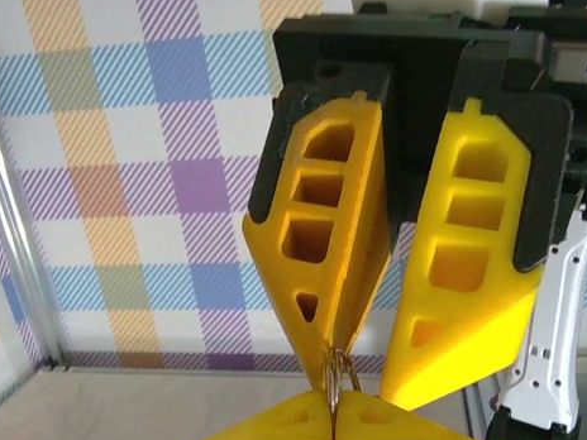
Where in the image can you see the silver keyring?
[338,377]

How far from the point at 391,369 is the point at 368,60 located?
82 mm

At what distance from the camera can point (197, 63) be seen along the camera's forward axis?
2.402 feet

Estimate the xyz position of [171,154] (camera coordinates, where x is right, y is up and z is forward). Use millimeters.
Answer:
(-189, 101, 794)

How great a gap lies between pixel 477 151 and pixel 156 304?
85.3 cm

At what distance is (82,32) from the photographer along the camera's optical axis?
0.75 metres

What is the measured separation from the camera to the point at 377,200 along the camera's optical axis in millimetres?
127

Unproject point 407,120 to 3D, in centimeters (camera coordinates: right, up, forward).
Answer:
(3.3, 2.8, 14.0)

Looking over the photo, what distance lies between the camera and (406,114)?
139 millimetres

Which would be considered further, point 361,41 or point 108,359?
point 108,359

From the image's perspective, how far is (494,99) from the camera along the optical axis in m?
0.11

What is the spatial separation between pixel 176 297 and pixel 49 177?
0.29m

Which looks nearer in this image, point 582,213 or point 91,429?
point 582,213

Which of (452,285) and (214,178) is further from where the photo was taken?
(214,178)

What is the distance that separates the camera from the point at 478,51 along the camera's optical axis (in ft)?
0.38

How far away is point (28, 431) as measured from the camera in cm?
73.9

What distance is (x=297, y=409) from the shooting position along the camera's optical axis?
0.08 meters

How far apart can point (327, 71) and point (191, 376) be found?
2.530ft
